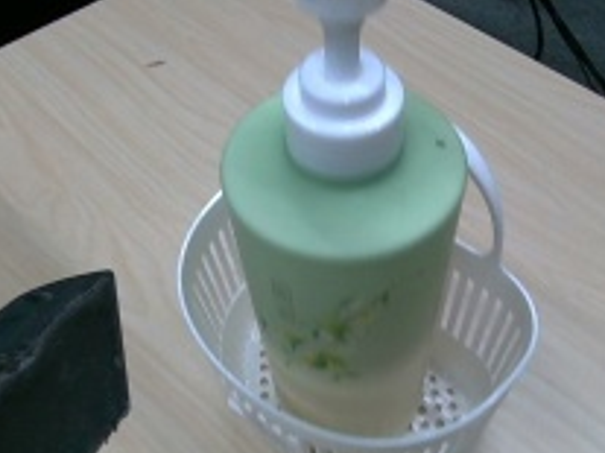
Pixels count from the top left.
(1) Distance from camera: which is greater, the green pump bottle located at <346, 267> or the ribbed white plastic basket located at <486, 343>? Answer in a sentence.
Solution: Between the green pump bottle located at <346, 267> and the ribbed white plastic basket located at <486, 343>, the greater distance from the camera belongs to the ribbed white plastic basket.
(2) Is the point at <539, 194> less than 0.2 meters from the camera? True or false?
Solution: false
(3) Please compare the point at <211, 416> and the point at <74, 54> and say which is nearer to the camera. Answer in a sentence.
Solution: Comparing the point at <211, 416> and the point at <74, 54>, the smaller distance from the camera belongs to the point at <211, 416>.
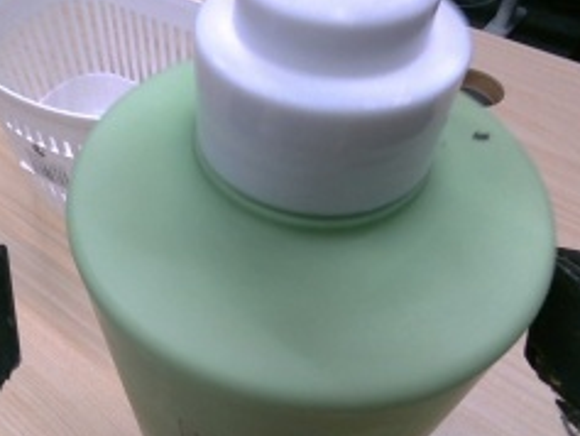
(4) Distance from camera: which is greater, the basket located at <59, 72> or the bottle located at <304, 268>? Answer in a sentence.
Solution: Between the basket located at <59, 72> and the bottle located at <304, 268>, the greater distance from the camera belongs to the basket.
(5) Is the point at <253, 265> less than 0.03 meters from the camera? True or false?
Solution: false
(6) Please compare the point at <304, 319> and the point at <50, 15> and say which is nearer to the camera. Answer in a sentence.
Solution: Comparing the point at <304, 319> and the point at <50, 15>, the smaller distance from the camera belongs to the point at <304, 319>.
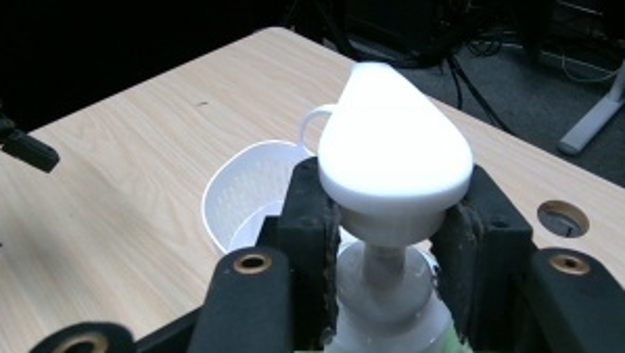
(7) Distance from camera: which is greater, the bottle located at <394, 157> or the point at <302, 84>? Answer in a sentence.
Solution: Between the bottle located at <394, 157> and the point at <302, 84>, the greater distance from the camera belongs to the point at <302, 84>.
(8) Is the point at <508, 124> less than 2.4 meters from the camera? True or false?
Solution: true
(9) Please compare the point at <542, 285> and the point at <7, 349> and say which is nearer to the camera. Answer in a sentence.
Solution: Comparing the point at <542, 285> and the point at <7, 349>, the smaller distance from the camera belongs to the point at <542, 285>.
